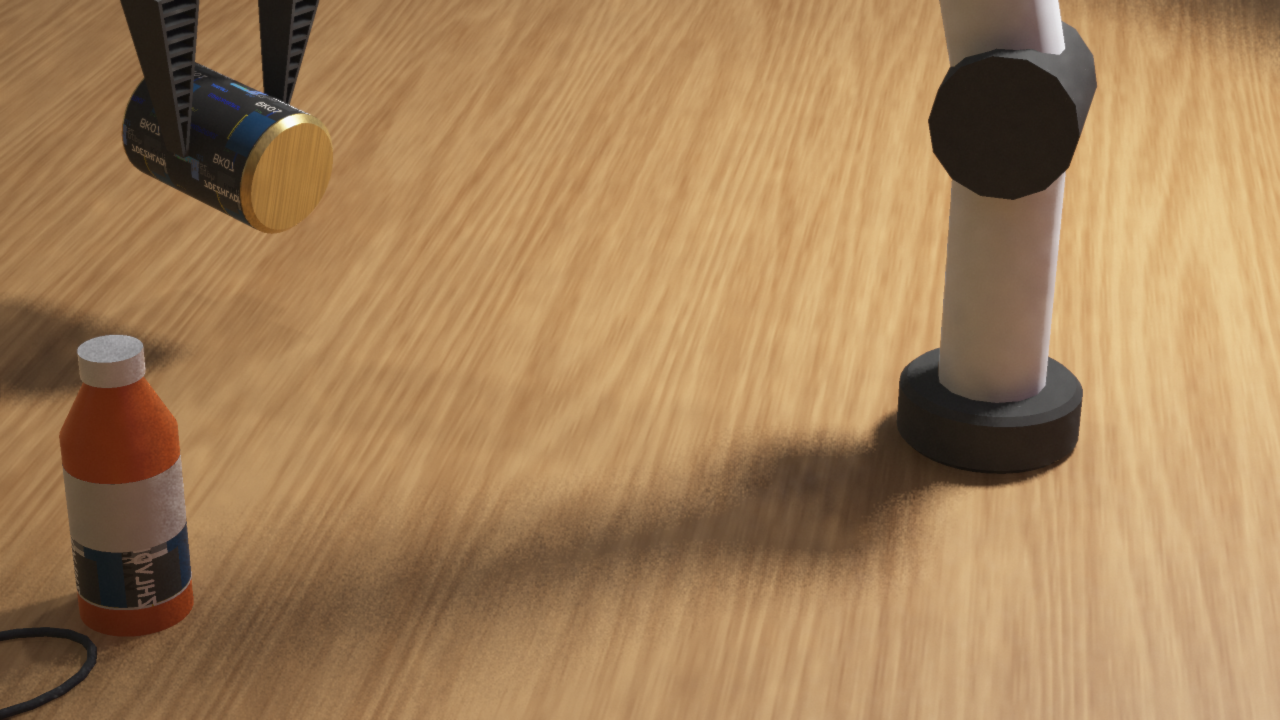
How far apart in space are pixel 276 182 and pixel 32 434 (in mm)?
199

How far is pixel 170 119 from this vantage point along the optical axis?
1304 mm

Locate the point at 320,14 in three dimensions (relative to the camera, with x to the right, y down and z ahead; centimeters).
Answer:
(-28.0, -30.3, 199.9)

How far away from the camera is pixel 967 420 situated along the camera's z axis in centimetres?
123.9

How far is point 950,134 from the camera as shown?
1.181 m

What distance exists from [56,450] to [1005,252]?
0.532 metres

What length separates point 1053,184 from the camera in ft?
3.955

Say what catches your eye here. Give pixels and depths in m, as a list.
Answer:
- bottle (125, 495): 1.065 m

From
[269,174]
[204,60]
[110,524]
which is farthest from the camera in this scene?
[204,60]

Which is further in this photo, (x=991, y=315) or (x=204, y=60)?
(x=204, y=60)

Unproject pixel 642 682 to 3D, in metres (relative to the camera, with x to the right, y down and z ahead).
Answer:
(0.001, 0.151, 1.066)

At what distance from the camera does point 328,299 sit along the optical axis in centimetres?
145.4

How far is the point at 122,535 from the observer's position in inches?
42.26

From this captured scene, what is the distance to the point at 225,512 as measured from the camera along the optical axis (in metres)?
1.207

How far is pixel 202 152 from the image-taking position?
131.6 cm

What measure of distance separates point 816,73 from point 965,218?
0.667 metres

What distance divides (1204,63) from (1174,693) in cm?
95.2

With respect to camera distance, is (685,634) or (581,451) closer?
(685,634)
